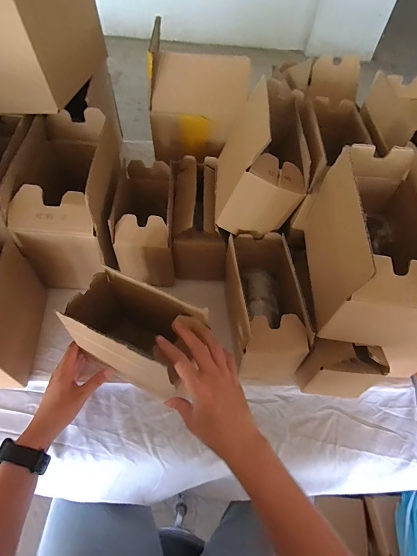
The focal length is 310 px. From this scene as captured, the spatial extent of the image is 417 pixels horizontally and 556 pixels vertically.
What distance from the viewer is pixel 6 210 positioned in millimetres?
457

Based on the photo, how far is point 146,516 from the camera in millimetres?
557

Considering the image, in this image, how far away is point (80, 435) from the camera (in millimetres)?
471

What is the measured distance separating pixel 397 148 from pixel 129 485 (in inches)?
23.17

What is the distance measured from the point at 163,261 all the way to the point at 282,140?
0.941 feet

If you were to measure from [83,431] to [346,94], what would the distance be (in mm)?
748

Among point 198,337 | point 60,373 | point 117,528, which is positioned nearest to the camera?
point 198,337

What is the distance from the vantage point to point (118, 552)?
48.9cm

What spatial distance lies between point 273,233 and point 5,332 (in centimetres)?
41.0

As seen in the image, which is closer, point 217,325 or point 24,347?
point 24,347

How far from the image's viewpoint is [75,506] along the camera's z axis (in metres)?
0.508

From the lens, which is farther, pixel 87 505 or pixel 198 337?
pixel 87 505

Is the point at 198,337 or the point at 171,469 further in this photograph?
the point at 171,469

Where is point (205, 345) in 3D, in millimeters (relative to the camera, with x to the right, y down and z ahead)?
(-4, 84, 388)

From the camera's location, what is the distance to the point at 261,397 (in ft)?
1.668

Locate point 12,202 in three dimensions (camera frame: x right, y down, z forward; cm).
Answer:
(-29.0, -11.2, 46.3)

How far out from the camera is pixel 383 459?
47.7 centimetres

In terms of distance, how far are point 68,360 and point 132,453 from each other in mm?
168

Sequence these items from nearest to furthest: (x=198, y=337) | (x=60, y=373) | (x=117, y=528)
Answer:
(x=198, y=337)
(x=60, y=373)
(x=117, y=528)

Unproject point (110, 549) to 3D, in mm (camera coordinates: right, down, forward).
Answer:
(-151, 421, 486)

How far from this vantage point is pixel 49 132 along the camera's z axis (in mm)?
591

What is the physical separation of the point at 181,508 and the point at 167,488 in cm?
50.3

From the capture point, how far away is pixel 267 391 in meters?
0.513
